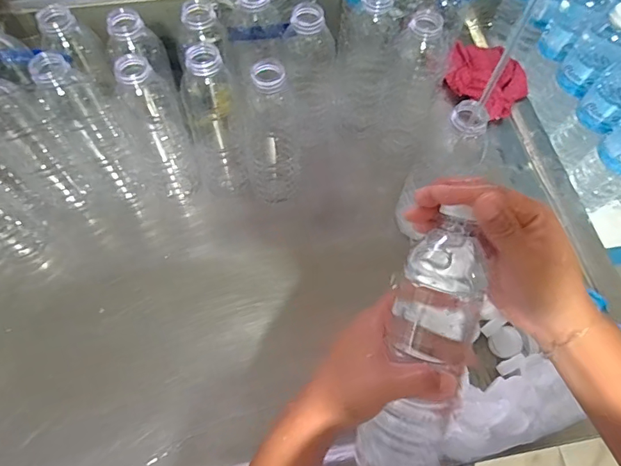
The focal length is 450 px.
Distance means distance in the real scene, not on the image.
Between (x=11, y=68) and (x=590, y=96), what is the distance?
2.154 feet

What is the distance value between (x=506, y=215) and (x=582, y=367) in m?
0.123

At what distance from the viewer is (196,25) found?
43.9 centimetres

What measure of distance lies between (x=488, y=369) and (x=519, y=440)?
83 millimetres

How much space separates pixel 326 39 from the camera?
45.8cm

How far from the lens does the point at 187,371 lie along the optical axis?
20.12 inches

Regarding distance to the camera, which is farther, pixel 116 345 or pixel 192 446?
pixel 116 345

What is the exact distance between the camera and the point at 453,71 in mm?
649

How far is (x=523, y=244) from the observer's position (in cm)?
29.2

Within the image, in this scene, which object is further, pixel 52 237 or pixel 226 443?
pixel 52 237

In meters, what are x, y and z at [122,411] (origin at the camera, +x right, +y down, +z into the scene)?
(-0.207, 0.196, 0.491)

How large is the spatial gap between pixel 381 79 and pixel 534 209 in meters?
0.334

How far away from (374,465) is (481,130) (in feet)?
0.933

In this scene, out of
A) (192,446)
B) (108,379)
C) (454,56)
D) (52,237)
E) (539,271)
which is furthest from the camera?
(454,56)

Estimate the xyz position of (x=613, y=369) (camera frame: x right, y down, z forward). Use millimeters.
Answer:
(202, 91, 298)

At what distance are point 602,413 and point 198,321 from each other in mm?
414

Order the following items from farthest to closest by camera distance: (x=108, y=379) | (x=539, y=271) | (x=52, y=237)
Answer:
(x=52, y=237)
(x=108, y=379)
(x=539, y=271)

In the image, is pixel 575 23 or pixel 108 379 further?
pixel 575 23

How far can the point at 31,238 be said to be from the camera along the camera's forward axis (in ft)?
1.790

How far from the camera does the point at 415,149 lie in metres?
0.593

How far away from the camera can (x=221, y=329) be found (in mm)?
534

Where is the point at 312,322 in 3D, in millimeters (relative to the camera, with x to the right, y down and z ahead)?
(3, 105, 519)

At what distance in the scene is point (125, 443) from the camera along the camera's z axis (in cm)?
46.5
